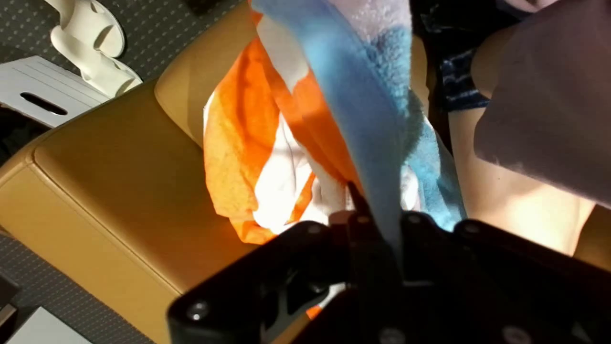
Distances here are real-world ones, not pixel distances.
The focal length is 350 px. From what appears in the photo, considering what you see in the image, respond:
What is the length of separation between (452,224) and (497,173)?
0.433ft

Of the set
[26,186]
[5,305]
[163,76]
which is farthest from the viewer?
[5,305]

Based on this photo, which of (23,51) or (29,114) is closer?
(29,114)

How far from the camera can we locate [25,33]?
94.3 cm

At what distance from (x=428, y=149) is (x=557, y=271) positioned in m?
0.439

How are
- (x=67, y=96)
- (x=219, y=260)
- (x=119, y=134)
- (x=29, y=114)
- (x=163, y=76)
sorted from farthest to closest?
(x=67, y=96) > (x=29, y=114) > (x=163, y=76) > (x=219, y=260) > (x=119, y=134)

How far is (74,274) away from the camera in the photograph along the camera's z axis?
40.8cm

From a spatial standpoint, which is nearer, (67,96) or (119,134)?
(119,134)

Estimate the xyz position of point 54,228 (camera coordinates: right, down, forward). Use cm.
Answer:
(-27.4, 6.0, 38.0)

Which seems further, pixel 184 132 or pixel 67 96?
pixel 67 96

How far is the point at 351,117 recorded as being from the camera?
0.149 metres

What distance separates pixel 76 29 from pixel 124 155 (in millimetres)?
652

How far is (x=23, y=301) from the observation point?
1.427 meters

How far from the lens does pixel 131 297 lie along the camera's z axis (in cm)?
42.2

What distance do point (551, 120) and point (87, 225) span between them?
42.7cm

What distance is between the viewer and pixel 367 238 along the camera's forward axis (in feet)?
0.364

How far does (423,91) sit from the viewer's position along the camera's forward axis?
20.23 inches

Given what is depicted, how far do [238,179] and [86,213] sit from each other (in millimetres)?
172

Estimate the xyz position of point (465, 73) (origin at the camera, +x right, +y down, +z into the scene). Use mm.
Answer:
(199, -124, 441)

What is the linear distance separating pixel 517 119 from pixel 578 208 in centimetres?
29.7

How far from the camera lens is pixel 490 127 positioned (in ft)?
0.878

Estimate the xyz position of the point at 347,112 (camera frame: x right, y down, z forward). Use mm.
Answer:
(17, -26, 150)

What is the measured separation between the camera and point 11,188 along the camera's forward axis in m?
0.361
